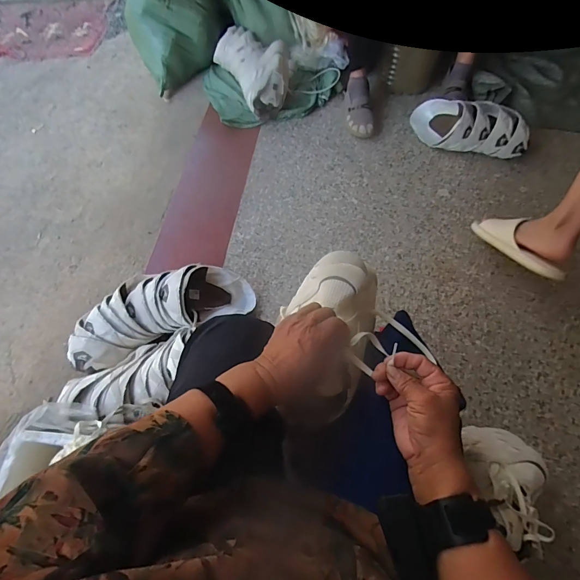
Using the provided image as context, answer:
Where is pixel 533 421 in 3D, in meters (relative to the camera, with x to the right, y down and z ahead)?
(0.559, 0.302, 0.823)

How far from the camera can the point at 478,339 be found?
0.916 meters

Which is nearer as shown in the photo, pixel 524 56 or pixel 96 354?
pixel 96 354

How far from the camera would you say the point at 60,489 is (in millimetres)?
258

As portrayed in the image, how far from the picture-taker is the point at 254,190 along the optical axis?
116.1 cm

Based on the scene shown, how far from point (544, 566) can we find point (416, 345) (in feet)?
1.966

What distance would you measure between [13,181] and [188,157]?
26.18 inches

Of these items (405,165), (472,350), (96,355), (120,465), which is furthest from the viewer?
(405,165)

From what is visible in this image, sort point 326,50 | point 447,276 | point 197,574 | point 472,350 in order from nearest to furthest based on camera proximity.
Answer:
point 197,574 → point 472,350 → point 447,276 → point 326,50

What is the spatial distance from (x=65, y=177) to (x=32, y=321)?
577 millimetres

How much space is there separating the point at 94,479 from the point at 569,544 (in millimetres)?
902

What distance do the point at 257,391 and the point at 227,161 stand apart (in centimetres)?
103.0

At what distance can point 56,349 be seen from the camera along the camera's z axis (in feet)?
3.147

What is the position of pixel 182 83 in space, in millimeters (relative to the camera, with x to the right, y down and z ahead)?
(-437, -837, 1458)

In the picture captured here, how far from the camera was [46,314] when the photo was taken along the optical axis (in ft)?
3.316

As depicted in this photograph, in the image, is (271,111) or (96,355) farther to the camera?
(271,111)

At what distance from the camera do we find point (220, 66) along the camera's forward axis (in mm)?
1469

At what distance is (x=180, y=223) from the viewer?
1.108 m

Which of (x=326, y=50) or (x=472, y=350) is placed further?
(x=326, y=50)

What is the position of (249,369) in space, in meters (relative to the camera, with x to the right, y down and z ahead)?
(-0.044, 0.087, 0.390)

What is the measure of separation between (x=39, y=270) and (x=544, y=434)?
4.691ft

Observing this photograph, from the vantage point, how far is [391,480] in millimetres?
461

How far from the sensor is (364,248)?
1.046 m
